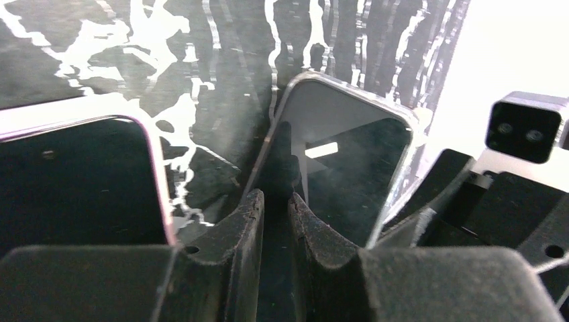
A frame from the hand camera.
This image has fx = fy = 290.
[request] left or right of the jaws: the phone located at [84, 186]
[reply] Left
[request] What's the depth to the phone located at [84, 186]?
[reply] 8.6 cm
